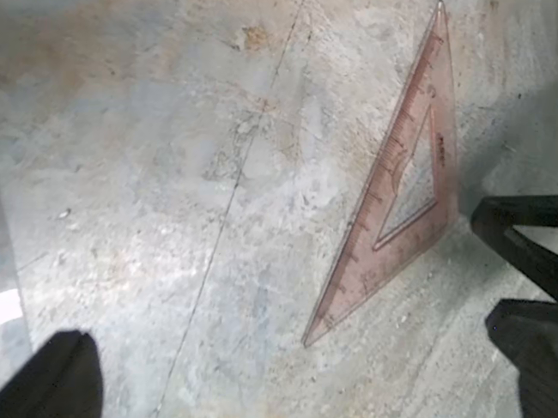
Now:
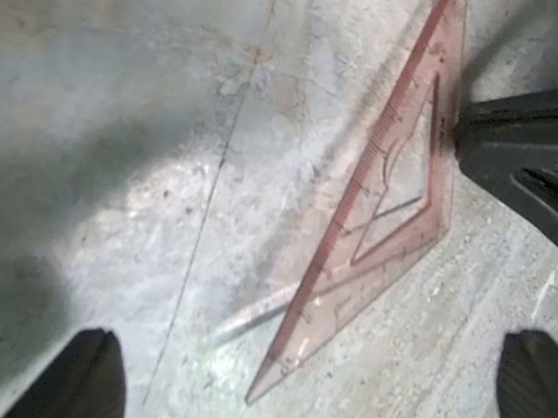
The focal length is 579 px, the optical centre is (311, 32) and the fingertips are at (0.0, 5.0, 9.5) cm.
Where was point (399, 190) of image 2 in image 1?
[372, 227]
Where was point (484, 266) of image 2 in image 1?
[446, 303]
